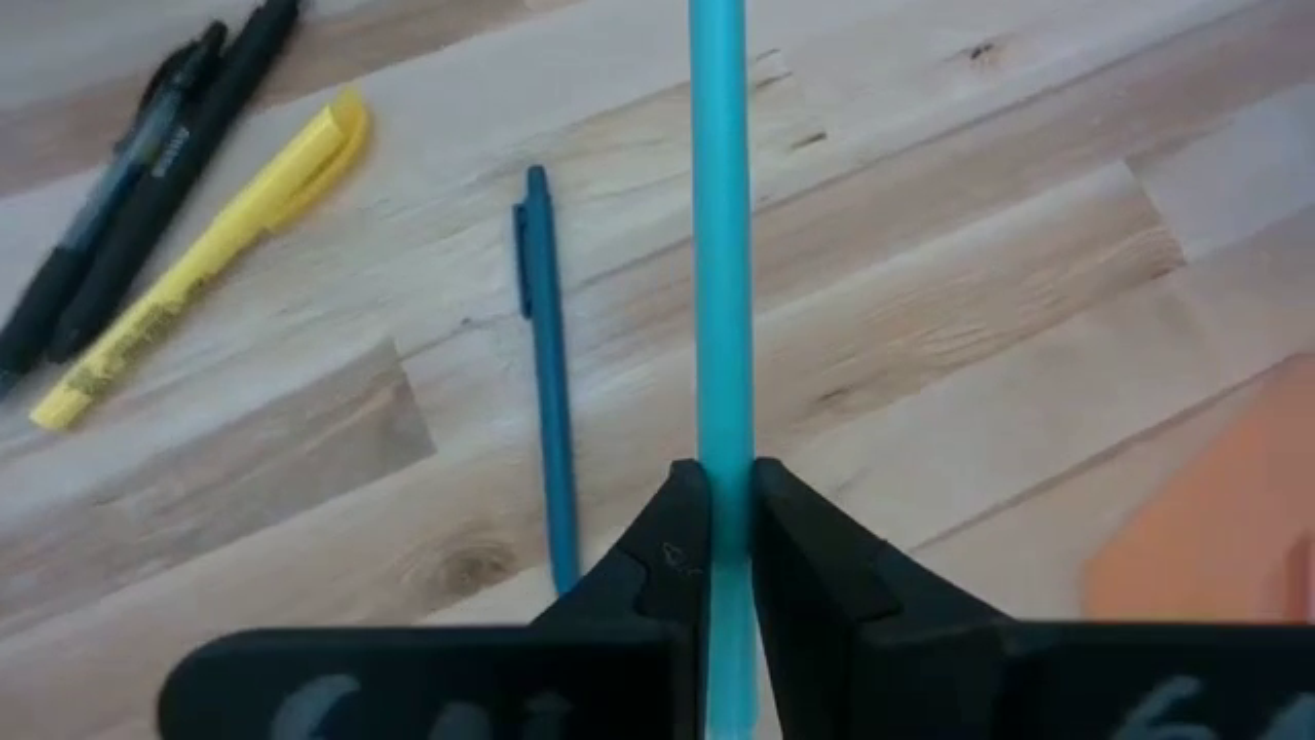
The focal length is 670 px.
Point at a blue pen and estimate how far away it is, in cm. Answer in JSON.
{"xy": [547, 371], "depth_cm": 21.0}
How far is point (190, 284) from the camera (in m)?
0.204
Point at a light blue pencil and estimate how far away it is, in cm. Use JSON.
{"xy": [716, 227], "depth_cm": 10.3}
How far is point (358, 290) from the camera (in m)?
0.213
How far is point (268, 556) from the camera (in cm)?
19.6
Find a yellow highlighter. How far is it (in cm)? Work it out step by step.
Position in the image: (206, 268)
Endpoints: (48, 428), (366, 110)
Size in pixels = √((366 - 48)² + (428 - 110)²) = 450 px
Actual size ≈ 13.5 cm
Depth = focal length × actual size / size in pixels = 670 × 13.5 / 450 = 20.1 cm
